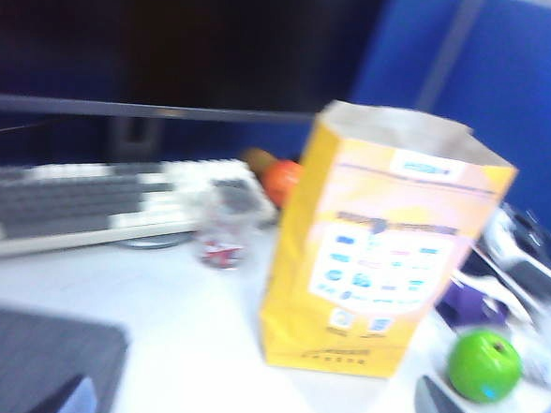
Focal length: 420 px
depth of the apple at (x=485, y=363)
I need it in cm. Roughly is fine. 46 centimetres.
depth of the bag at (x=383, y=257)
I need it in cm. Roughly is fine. 37 centimetres.
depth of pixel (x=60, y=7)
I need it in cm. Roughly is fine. 42 centimetres.
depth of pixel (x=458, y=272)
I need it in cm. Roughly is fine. 63 centimetres.
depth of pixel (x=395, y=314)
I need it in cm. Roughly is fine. 41 centimetres.
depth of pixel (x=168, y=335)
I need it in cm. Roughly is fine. 46 centimetres.
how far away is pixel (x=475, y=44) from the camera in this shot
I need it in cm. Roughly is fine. 81 centimetres.
